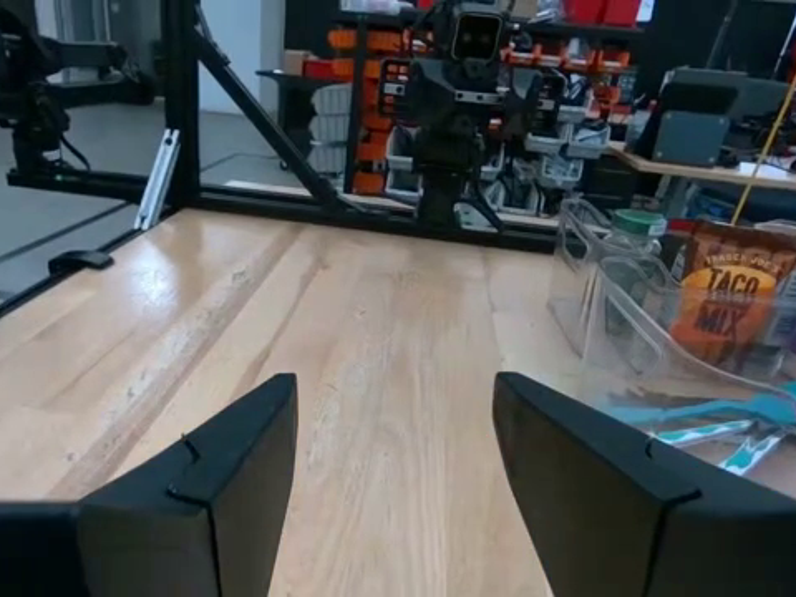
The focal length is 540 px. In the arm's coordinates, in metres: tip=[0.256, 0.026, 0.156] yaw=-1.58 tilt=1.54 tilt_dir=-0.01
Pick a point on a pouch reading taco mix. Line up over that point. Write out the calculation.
Pouch reading taco mix: pixel (727, 291)
Spot straight below the gripper: below the image
Offset right in the image ≈ 0.304 m
Offset up in the image ≈ 0.301 m
Image right, in the arm's axes = (cos(yaw), sin(yaw)) = (cos(-1.58), sin(-1.58)) = (-0.009, -1.000)
Image up, in the arm's axes = (-sin(yaw), cos(yaw)) = (1.000, -0.009)
Move = offset right · image right + offset up · image up = 0.304 · (-0.009, -1.000) + 0.301 · (1.000, -0.009) = (0.298, -0.307) m
Target = tip + move = (0.256, 0.026) + (0.298, -0.307) = (0.554, -0.281) m
Length of the move = √(0.298² + (-0.307)²) = 0.428 m
Lined up already (within 0.02 m)? 0.428 ≥ 0.02, so no
